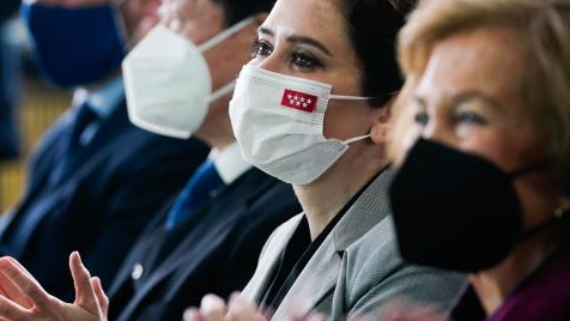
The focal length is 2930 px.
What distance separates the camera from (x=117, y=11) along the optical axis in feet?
20.3

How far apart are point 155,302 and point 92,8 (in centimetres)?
171

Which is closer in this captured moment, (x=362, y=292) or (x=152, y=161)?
(x=362, y=292)

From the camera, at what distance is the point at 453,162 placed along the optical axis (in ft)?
9.36

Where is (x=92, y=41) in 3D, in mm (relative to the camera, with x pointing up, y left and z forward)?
(250, 402, 6138)

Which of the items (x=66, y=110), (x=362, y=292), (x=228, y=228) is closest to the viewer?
(x=362, y=292)

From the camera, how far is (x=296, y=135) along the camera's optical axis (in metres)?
3.91

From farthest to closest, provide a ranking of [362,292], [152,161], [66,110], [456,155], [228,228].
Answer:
[66,110], [152,161], [228,228], [362,292], [456,155]

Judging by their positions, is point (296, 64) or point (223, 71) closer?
point (296, 64)

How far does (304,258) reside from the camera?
3878mm

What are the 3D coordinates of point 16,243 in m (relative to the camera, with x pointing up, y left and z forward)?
(-0.16, 0.53, 5.78)

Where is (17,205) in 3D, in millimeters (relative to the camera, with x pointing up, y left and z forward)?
(-93, 555, 6076)

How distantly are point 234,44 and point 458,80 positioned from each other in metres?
1.97

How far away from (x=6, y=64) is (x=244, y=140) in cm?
449

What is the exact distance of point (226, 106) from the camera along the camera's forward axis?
4.86 meters

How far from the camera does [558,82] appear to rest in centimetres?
282

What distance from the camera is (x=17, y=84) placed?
350 inches

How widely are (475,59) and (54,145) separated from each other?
3.54m

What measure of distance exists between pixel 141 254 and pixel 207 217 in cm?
27

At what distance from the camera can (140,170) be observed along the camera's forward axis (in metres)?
5.36

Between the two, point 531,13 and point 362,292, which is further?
point 362,292

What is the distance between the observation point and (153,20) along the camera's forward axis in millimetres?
6073

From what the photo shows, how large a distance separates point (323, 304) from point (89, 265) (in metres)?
1.73
